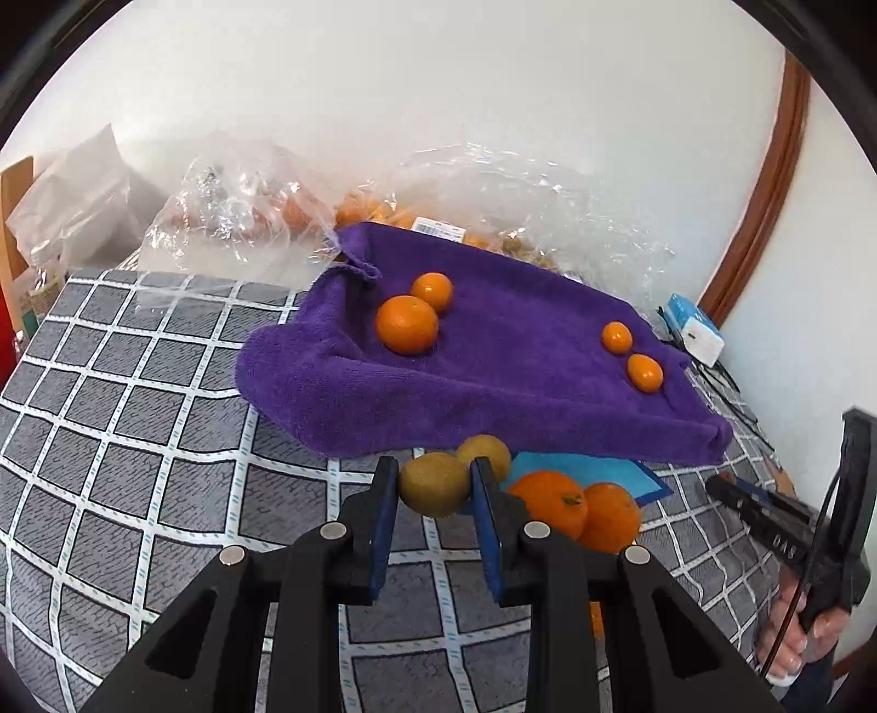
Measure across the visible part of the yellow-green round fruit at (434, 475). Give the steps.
True size ~ 2.3 cm
Edge pixels: (434, 452), (434, 517)
Apparent size = 517 - 452 = 65 px
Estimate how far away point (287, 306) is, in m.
0.21
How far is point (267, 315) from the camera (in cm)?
20.2
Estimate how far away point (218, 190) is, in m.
0.22
